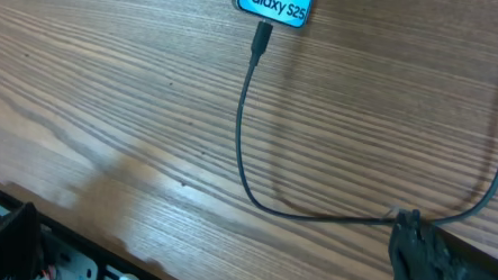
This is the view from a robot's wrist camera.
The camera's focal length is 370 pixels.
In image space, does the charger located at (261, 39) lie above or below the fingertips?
Above.
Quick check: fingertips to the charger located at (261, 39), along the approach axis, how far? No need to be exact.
23 cm.
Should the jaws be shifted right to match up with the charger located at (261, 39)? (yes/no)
Yes.
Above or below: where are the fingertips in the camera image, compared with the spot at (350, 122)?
Below.
